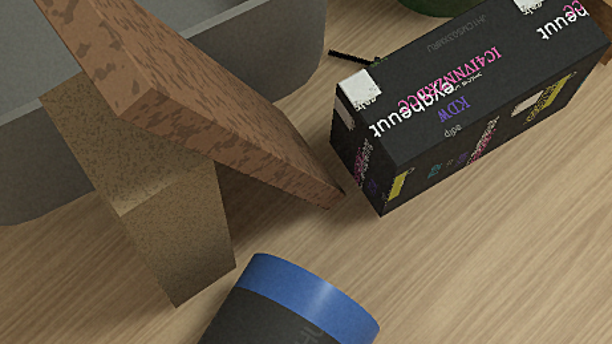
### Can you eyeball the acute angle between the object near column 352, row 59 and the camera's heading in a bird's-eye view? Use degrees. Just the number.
77

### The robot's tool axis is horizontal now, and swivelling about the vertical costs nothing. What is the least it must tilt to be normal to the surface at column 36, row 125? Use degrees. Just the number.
0

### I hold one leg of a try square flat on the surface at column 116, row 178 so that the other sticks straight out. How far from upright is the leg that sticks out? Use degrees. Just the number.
0

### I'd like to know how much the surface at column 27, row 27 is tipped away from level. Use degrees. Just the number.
0

